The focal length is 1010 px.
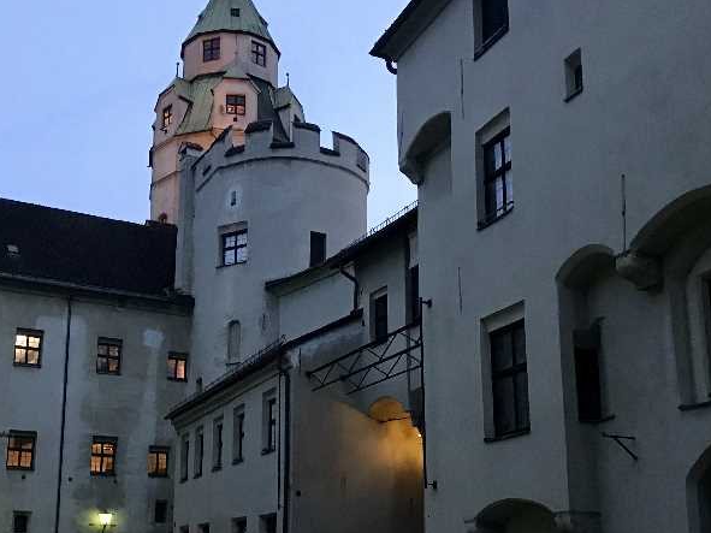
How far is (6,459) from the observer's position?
3577 centimetres

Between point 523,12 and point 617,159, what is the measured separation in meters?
4.02

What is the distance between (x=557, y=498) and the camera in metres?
14.6

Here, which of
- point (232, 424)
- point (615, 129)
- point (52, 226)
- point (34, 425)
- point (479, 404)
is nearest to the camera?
point (615, 129)

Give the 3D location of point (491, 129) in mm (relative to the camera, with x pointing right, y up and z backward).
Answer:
(2347, 2369, -17992)

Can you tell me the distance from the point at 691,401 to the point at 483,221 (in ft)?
18.2

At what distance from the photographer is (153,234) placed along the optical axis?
154 feet

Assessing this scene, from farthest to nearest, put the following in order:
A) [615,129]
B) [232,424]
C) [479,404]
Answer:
1. [232,424]
2. [479,404]
3. [615,129]

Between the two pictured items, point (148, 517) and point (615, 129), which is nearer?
point (615, 129)

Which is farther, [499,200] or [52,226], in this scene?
[52,226]

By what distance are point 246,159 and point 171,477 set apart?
12.4 m

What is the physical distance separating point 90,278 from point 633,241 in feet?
102

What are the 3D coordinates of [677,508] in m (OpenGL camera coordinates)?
(4.12, -3.10, -13.10)

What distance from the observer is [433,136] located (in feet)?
66.0

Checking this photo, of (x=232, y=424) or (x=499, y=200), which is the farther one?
(x=232, y=424)

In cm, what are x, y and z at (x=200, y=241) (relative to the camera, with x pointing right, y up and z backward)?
(-623, 101, -4039)

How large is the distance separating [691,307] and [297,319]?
23002mm

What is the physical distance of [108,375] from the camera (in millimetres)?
38614

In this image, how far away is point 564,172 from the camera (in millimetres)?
15636

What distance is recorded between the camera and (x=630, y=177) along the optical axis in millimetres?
14100

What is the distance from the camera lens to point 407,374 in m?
23.8

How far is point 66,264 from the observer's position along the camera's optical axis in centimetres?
4156

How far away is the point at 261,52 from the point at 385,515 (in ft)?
127
